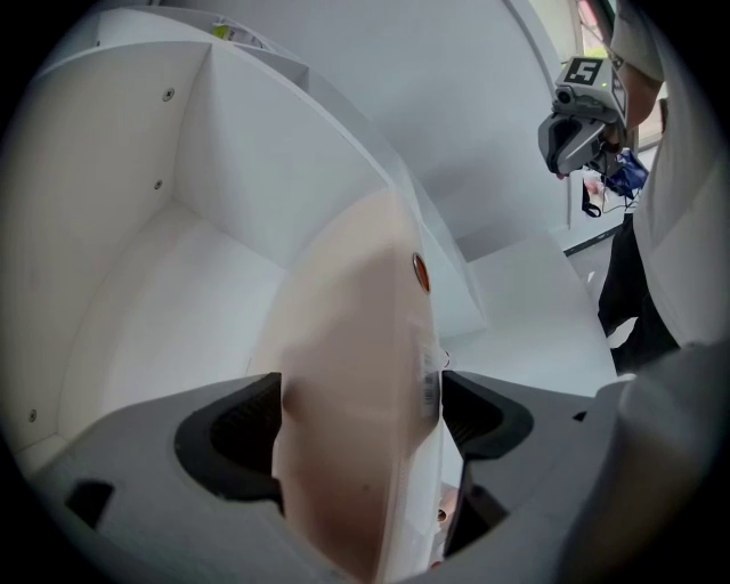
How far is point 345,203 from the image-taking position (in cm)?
18.8

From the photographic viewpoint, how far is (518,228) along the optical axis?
662 mm

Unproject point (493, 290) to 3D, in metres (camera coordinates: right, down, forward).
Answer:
(0.482, -0.003, 0.560)

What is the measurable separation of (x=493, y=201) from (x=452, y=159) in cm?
26.9

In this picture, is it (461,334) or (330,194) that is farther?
(461,334)

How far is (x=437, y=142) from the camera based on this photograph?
1.564 ft

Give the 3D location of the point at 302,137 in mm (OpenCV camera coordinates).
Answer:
(-59, -147, 126)

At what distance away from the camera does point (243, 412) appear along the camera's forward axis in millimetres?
58

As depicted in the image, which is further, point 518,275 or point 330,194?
point 518,275

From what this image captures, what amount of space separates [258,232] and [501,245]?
3.376 feet

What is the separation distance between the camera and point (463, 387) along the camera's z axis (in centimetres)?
7.2

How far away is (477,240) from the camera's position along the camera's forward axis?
0.75 m

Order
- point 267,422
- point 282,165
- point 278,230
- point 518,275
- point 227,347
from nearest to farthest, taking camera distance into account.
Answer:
point 267,422
point 282,165
point 227,347
point 278,230
point 518,275

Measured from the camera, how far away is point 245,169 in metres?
0.15

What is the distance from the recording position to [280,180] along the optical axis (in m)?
0.16

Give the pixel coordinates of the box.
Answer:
[355,375]

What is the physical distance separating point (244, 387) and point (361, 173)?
200 mm

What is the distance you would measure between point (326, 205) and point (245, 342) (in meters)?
0.20
